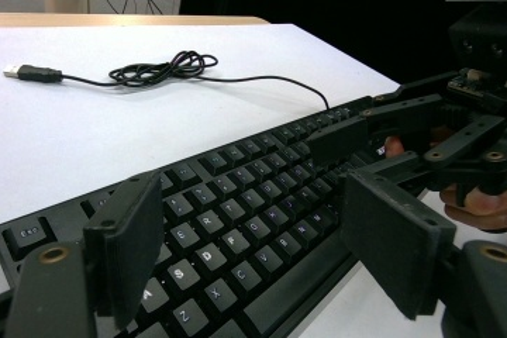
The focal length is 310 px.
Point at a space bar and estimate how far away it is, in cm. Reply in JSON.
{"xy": [268, 311], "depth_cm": 15.7}
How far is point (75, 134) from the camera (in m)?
0.24
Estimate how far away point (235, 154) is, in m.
0.24
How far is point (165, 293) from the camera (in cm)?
14.7
